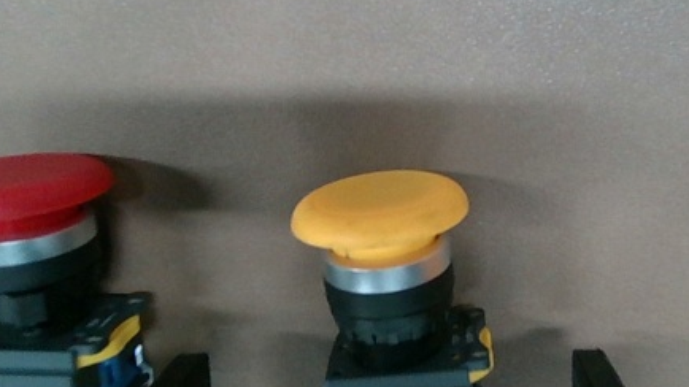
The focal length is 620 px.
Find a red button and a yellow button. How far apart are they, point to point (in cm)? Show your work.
Red button: pixel (27, 194), depth ≈ 13.0 cm
Yellow button: pixel (373, 218), depth ≈ 12.7 cm
Offset across the image ≈ 7.5 cm
Depth offset = 13.0 − 12.7 = 0.3 cm
Total distance = √(offset across the image² + depth offset²) = √(7.5² + 0.3²) = 7.5 cm
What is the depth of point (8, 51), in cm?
15.1
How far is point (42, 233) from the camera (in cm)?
13.2
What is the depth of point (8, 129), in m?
0.155
